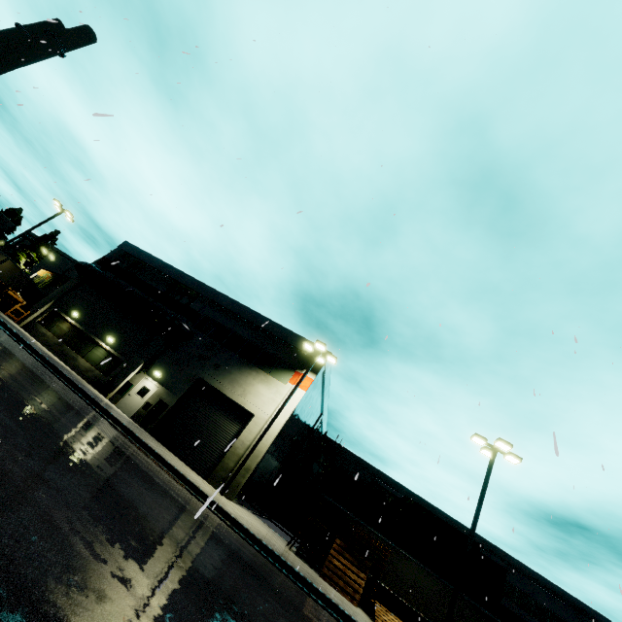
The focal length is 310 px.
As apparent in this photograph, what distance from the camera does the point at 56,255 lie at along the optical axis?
7725 cm

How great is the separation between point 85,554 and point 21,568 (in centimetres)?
93

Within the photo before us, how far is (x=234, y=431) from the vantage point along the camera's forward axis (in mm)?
19891

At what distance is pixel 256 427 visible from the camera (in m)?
19.7

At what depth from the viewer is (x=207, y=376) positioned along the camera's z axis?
21812 millimetres

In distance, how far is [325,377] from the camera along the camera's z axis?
23.9 meters

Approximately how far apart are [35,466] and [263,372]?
58.3 feet

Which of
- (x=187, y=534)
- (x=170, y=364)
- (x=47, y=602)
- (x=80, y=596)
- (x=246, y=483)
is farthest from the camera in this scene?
(x=170, y=364)

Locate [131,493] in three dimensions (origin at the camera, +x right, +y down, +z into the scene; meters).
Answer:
(-3.68, 3.74, 6.38)

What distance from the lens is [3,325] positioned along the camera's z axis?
1686 centimetres

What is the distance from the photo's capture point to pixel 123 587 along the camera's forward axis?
3.20 meters

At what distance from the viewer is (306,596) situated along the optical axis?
31.9ft

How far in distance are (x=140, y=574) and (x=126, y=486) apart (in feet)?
11.6

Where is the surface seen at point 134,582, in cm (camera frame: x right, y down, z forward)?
(-194, 299, 342)

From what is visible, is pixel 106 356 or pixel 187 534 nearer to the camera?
pixel 187 534

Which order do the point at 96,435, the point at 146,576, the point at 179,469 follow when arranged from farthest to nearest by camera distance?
the point at 179,469 > the point at 96,435 > the point at 146,576

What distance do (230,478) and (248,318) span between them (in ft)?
37.9

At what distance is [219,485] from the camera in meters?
17.8

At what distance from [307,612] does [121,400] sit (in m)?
18.3

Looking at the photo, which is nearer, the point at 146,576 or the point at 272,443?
the point at 146,576

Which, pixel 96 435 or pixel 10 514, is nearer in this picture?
pixel 10 514

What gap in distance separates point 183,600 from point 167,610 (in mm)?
562

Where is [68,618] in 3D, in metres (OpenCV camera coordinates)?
(-1.82, 2.30, 2.33)
